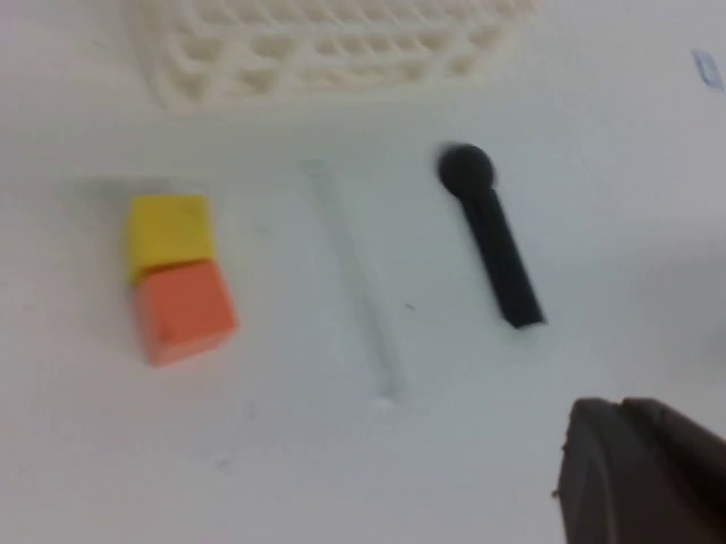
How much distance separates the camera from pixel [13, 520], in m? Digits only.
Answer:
0.289
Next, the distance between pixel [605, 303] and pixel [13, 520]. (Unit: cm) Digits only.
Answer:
34.4
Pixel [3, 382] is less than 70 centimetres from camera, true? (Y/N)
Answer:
Y
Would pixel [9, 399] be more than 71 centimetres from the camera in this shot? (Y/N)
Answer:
N
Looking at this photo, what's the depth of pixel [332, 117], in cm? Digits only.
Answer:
43.5
